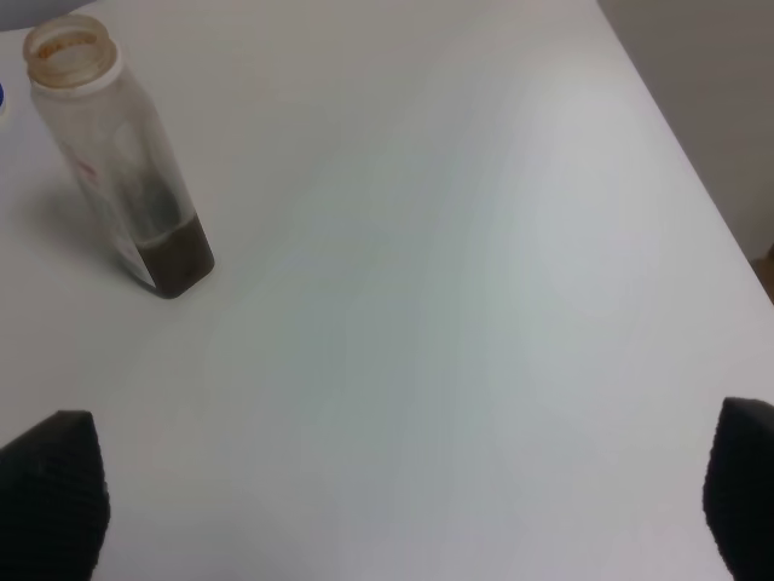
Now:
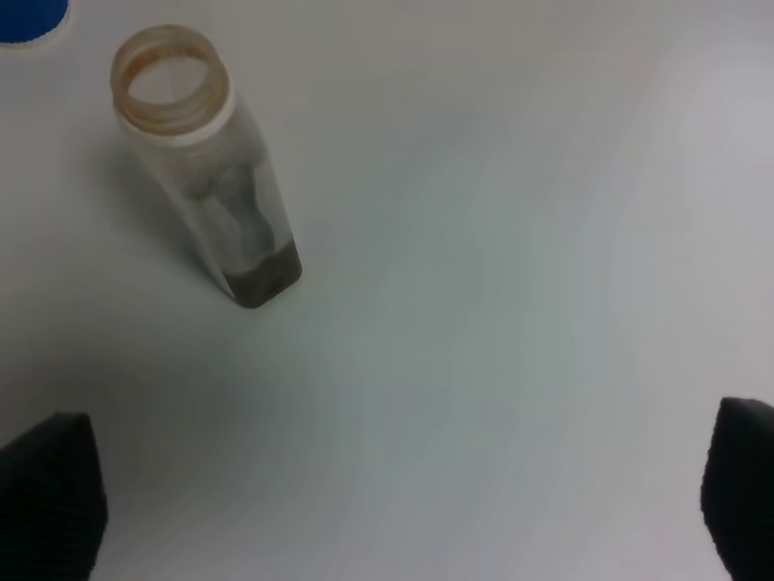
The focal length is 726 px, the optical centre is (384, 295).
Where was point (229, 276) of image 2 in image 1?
[143, 251]
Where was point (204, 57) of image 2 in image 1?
[96, 38]
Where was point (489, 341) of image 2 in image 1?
[379, 294]
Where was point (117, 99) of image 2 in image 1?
[30, 67]
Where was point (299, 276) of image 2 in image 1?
[212, 268]
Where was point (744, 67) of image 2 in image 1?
[562, 81]
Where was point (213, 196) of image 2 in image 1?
[113, 151]
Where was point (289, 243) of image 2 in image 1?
[194, 219]
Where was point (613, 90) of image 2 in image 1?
[461, 109]
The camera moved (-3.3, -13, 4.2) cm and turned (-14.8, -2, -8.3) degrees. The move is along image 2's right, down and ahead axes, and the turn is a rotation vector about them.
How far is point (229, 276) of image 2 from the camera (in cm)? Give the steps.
Match in image 1: (143, 251)
Lens distortion: small
Corrected for the turn = (143, 251) rotated by (14.8, 2, 8.3) degrees = (181, 22)
Disparity in y = 22 - 276 = -254 px
Pixels from centre = 22 - 295 = -273 px
Depth = (focal length × move down - pixels from centre × move ahead) / disparity = (726 × (-13) - (-273) × 4.2) / (-254) = (-9438 - (-1146.6)) / (-254) = -8291.4 / (-254) = 32.6 cm
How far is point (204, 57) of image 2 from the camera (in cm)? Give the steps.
Match in image 1: (96, 38)
Lens distortion: small
Corrected for the turn = (96, 38) rotated by (14.8, 2, 8.3) degrees = (145, -239)
Disparity in y = -239 - 57 = -296 px
Pixels from centre = -239 - 295 = -534 px
Depth = (focal length × move down - pixels from centre × move ahead) / disparity = (726 × (-13) - (-534) × 4.2) / (-296) = (-9438 - (-2242.8)) / (-296) = -7195.2 / (-296) = 24.3 cm
